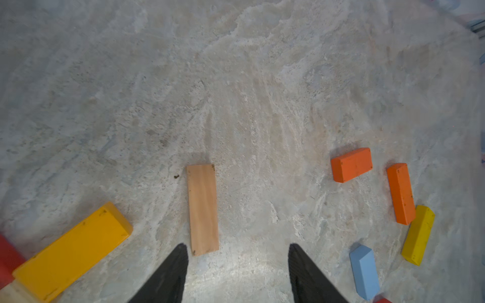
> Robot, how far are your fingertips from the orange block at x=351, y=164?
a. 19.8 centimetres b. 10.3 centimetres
a
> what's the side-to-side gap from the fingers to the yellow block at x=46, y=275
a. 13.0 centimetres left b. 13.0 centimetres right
a
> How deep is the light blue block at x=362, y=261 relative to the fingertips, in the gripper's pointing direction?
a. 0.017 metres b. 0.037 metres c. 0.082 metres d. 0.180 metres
c
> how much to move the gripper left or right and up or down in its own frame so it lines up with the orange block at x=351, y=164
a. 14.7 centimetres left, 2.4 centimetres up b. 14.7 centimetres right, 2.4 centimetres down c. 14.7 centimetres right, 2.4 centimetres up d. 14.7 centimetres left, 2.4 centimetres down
b
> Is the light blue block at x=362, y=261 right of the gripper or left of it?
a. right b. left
a
